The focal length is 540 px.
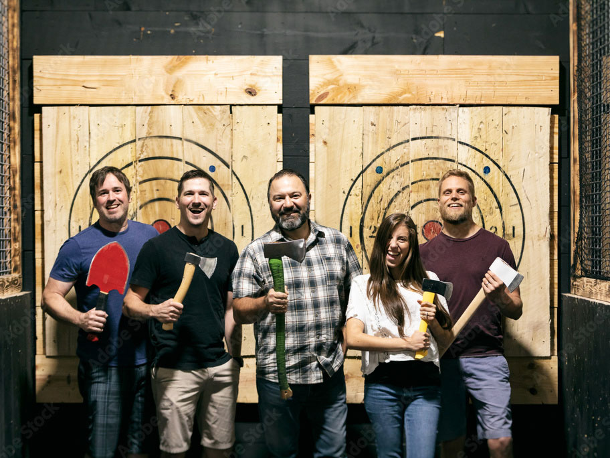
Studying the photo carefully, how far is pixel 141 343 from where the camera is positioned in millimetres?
3080

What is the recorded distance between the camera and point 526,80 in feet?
12.7

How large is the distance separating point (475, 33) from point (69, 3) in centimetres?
294

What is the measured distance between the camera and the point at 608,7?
3656mm

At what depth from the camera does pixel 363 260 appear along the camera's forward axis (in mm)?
3895

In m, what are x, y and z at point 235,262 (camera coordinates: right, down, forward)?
(-0.40, 0.19, 3.12)

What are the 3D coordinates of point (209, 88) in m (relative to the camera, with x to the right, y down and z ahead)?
(-0.67, -0.98, 3.80)

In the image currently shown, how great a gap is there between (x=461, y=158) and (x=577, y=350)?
1.51 meters

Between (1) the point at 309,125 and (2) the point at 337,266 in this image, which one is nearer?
(2) the point at 337,266

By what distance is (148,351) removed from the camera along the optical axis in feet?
10.2

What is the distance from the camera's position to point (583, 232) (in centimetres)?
383

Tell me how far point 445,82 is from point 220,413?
266cm

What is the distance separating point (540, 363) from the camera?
3873mm

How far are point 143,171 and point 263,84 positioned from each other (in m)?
1.04

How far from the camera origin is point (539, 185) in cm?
386

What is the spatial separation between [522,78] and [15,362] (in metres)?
3.95

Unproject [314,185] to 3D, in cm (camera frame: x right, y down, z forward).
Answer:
(6, -30, 384)

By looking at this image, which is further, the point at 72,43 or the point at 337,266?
the point at 72,43

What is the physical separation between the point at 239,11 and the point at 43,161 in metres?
1.75

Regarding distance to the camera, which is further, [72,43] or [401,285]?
[72,43]

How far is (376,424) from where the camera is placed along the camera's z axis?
2.62 meters
